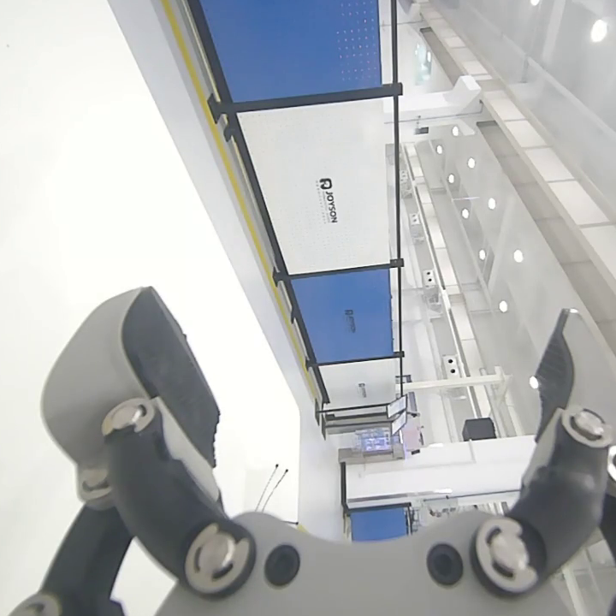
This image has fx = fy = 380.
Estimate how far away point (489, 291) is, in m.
6.291
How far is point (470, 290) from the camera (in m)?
6.534
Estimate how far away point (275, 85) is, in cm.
202.9
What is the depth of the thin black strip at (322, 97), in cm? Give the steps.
Real size ≈ 93.9 cm
Opposite edges: (221, 110), (402, 88)
Size in the image = √((402 − 221)² + (110 − 88)²) = 182 px
Depth = focal length × real size / size in the image = 380 × 93.9 / 182 = 196.1 cm
